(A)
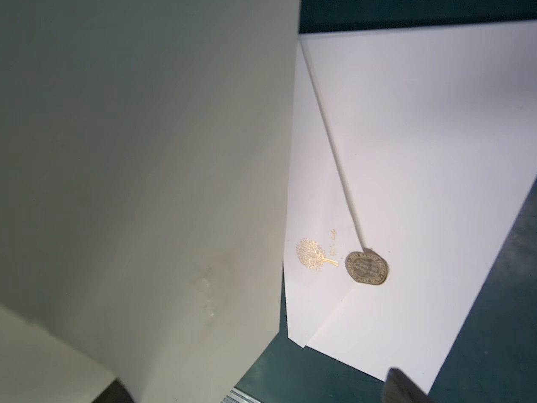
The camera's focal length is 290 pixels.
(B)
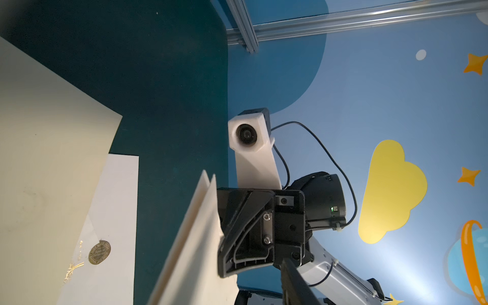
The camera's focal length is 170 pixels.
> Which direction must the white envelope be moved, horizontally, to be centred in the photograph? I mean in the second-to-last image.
Left
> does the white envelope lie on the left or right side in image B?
Left
